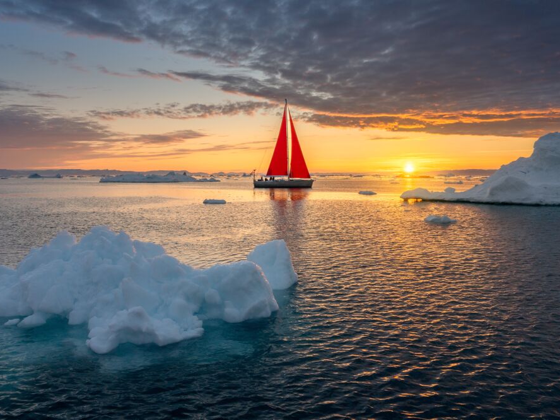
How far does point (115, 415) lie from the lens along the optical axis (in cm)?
801

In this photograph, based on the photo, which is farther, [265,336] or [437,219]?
[437,219]

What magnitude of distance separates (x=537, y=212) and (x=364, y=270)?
1592 inches

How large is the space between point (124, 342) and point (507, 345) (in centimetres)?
1150

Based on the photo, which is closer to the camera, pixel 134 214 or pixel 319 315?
pixel 319 315

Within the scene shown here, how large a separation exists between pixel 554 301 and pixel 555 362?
6.10 m

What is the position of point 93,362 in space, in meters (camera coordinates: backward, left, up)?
(-10.40, 5.11, -4.18)

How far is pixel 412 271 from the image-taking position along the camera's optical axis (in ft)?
67.5

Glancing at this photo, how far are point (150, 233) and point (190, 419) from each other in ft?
92.5

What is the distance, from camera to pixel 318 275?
19.6 meters

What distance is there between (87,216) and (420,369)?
46698mm

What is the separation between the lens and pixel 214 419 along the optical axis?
26.0ft

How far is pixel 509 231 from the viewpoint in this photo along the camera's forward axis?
34.3m

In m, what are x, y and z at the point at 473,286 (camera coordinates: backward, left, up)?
(-17.63, -8.80, -3.49)

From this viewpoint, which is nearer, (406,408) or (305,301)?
(406,408)

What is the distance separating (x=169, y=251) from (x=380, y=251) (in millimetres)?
14065

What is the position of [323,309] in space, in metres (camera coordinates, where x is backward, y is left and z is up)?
(-14.49, -1.62, -3.77)

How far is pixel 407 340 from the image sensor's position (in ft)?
38.9

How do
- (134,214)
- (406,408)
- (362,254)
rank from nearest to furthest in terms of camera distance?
(406,408), (362,254), (134,214)

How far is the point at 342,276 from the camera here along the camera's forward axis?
760 inches

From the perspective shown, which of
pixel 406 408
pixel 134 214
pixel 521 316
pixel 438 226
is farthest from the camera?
pixel 134 214

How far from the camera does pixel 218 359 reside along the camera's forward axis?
10727 millimetres

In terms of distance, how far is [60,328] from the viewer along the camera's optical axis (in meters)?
12.7
